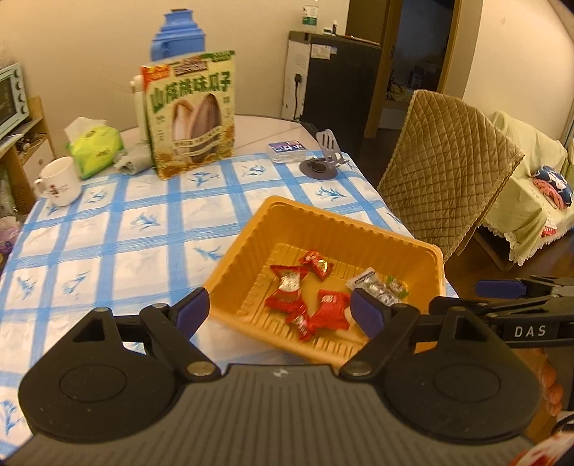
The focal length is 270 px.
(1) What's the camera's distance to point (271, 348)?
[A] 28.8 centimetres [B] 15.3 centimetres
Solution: A
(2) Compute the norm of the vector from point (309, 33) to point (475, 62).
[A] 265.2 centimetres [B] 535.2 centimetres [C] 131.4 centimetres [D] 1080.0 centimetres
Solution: C
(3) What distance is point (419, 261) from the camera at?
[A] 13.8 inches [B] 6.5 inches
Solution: A
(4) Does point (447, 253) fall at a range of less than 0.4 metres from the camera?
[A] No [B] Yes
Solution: A
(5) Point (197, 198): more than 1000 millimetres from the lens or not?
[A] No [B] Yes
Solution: A
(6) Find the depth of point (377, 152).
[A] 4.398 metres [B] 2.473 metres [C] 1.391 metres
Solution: B
